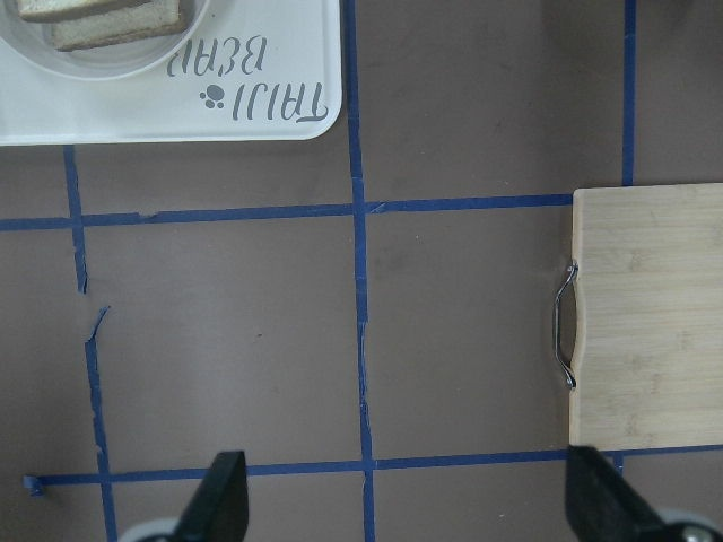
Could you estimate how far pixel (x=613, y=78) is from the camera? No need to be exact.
45 centimeters
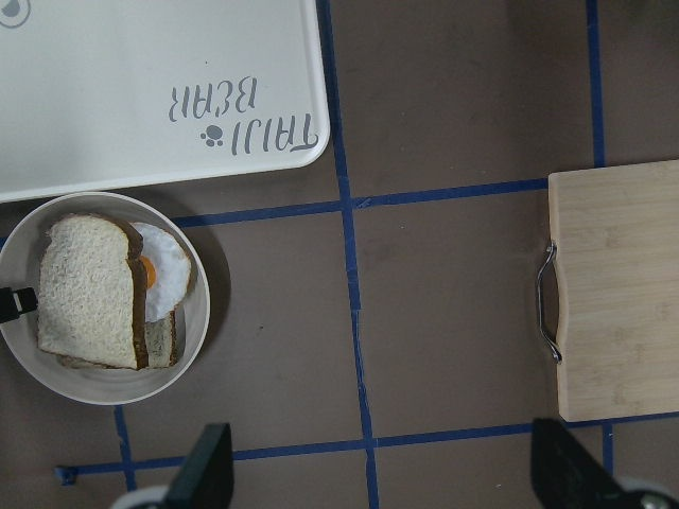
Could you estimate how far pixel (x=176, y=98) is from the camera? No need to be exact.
45 centimeters
